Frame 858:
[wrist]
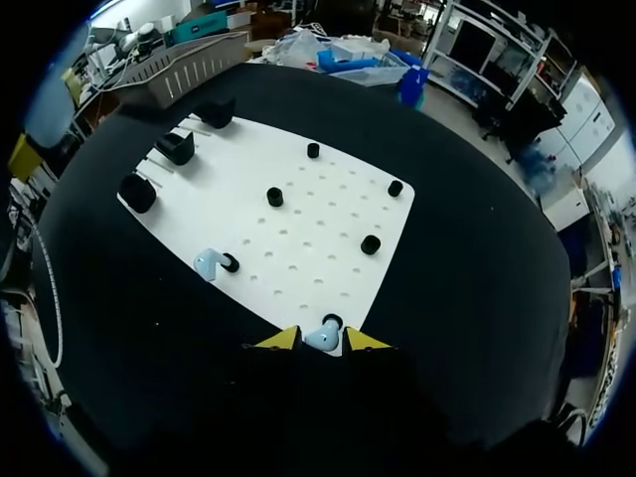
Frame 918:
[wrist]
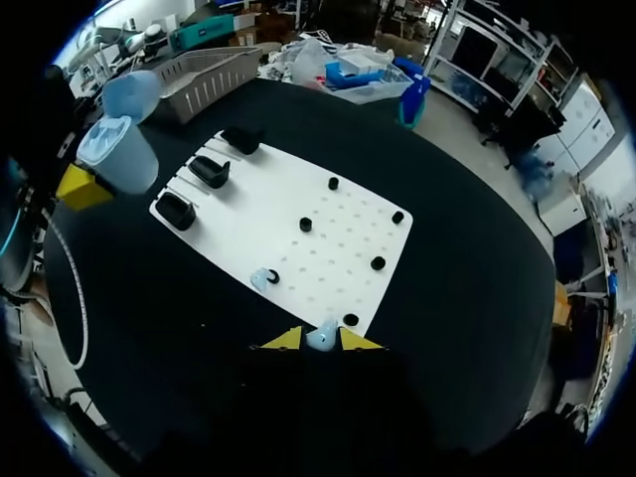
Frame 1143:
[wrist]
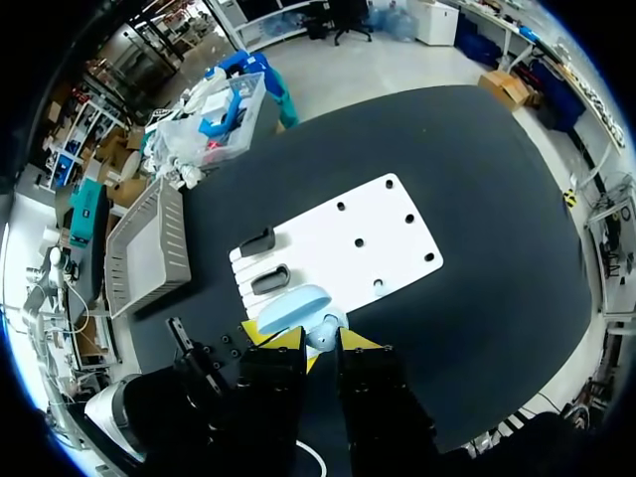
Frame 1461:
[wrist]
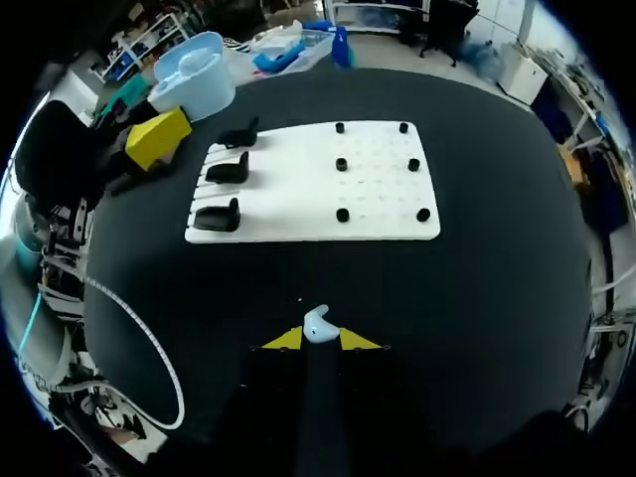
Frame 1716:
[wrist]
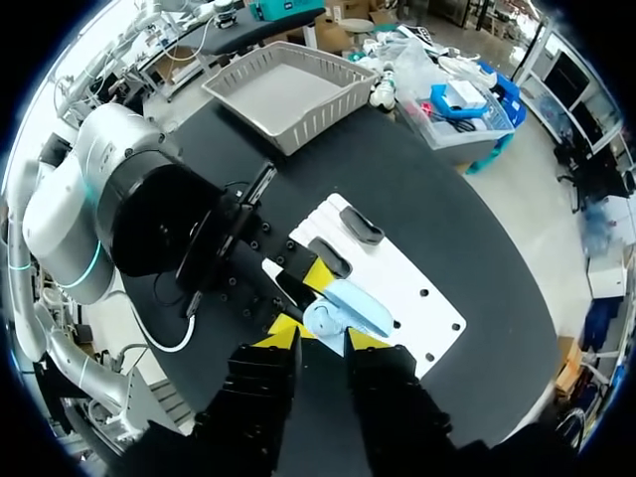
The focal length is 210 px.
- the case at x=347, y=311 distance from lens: 4.7 inches.
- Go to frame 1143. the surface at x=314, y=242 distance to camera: 11.9 inches.
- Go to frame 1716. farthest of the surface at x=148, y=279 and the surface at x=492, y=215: The surface at x=148, y=279.
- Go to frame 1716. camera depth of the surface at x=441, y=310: 10.5 inches.
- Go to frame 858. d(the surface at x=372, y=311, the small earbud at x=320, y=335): 2.3 inches.
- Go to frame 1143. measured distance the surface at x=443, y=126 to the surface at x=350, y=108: 7.4 inches.
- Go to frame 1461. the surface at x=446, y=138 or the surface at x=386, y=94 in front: The surface at x=446, y=138.
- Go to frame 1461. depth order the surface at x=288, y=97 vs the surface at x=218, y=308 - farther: The surface at x=288, y=97.
